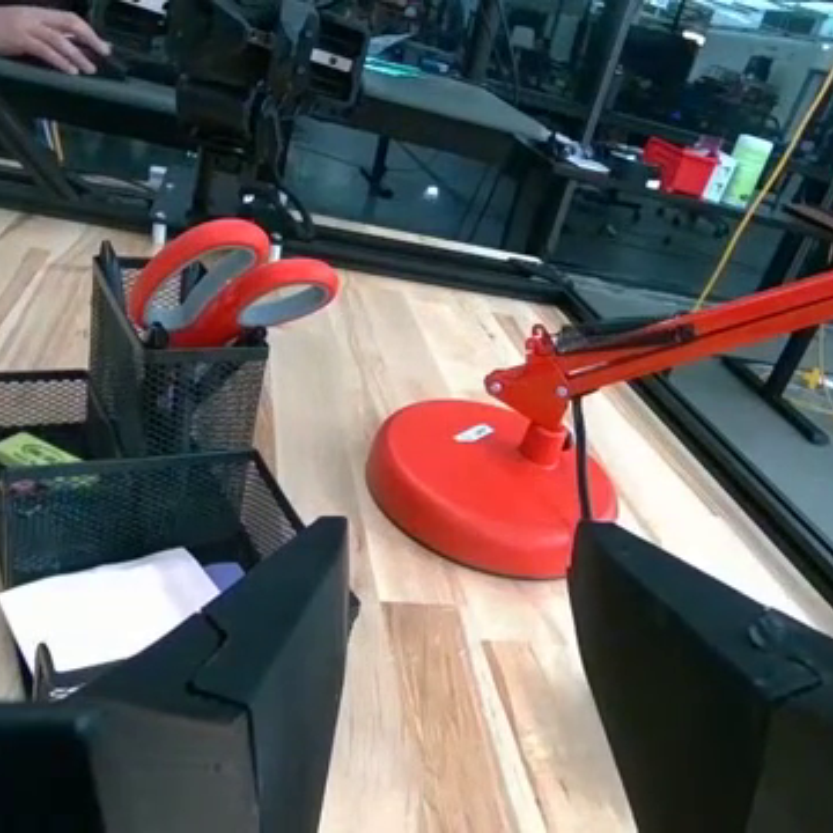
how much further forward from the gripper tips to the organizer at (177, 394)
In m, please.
0.200 m
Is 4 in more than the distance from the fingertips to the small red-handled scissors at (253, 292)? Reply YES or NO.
NO
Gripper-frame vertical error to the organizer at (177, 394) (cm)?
down 4.5 cm
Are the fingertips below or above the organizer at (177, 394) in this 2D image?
below
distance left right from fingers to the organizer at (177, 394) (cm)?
left 10.3 cm
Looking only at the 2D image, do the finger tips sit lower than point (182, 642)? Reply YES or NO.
NO
